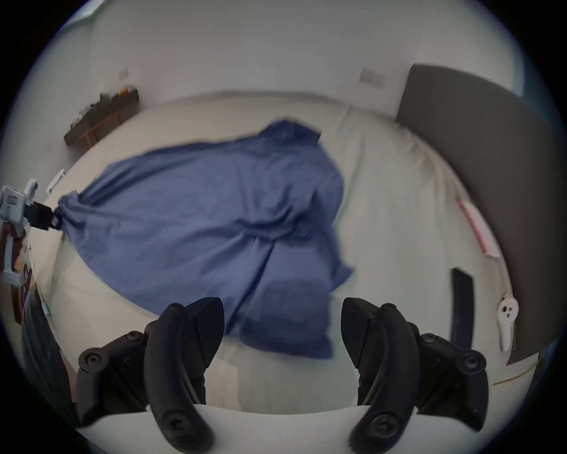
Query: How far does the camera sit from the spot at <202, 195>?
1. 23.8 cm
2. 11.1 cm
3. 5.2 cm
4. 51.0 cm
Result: 1
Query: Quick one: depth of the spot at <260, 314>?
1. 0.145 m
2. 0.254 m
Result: 1
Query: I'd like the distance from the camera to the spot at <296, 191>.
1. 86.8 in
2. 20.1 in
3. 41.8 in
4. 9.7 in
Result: 4
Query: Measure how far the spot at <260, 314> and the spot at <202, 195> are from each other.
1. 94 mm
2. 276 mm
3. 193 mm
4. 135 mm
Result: 3
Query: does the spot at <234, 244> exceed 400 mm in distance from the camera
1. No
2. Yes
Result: 1
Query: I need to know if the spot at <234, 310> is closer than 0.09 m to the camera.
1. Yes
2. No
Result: 2
